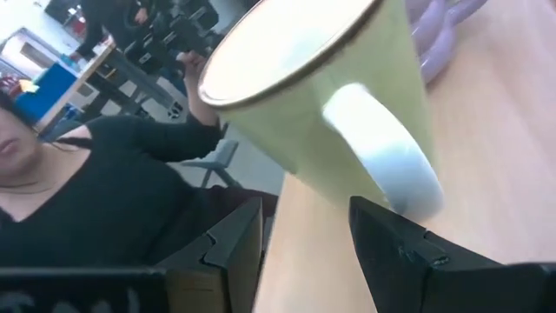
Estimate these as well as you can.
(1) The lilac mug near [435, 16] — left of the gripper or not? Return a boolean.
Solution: False
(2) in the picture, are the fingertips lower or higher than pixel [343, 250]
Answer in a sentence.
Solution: The fingertips are higher in the picture.
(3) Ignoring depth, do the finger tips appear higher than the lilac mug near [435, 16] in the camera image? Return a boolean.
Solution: False.
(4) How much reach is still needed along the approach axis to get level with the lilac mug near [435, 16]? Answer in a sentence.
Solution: The fingertips would draw level with the lilac mug near [435, 16] after a forward move of 4.2 inches.
